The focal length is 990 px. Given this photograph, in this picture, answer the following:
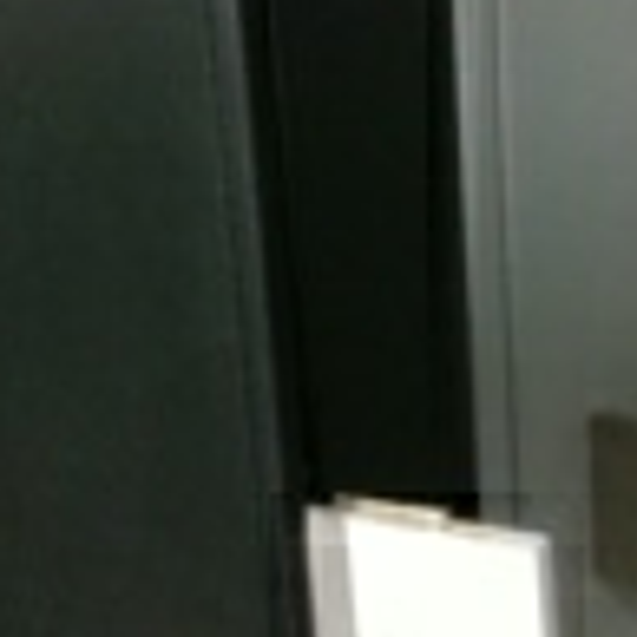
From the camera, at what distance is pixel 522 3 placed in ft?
0.580

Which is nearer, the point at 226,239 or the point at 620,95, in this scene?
the point at 226,239

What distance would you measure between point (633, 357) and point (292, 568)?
9.4cm

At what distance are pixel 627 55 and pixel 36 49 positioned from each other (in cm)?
11.2

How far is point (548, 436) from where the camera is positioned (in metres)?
0.192

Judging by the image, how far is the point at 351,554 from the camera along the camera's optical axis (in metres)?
0.145

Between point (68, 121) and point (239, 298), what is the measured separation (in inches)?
1.95

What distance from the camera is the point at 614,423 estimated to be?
0.197 metres

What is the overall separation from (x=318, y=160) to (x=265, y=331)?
27 millimetres

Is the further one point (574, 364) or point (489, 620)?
point (574, 364)

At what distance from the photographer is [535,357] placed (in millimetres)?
188

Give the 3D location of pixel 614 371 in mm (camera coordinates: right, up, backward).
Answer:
(62, -11, -205)

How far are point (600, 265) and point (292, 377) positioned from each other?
0.079 meters

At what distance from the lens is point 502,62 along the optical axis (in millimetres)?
175

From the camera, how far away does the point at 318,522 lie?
15.2 cm

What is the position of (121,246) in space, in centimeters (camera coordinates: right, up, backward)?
(-3.3, 1.2, -17.1)

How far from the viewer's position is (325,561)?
15.2 cm

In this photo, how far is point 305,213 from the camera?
0.150 m

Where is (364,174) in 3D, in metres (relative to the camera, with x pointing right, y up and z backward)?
(0.007, 0.023, -0.157)
